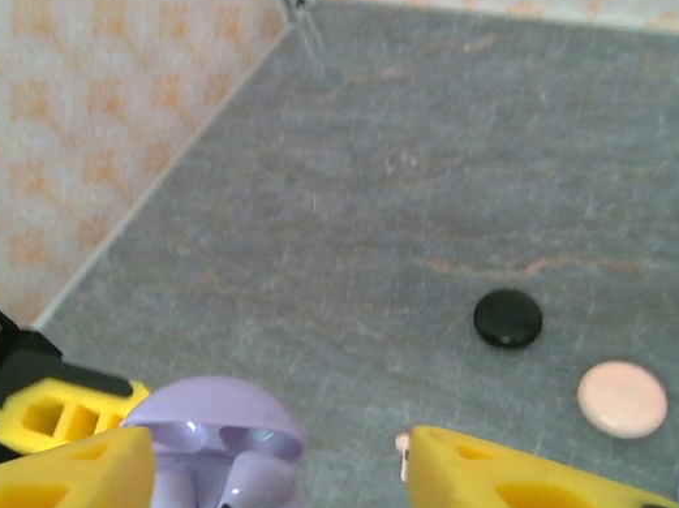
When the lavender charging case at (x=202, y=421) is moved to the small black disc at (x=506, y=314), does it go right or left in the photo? right
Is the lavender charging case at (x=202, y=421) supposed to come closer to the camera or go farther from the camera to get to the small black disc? farther
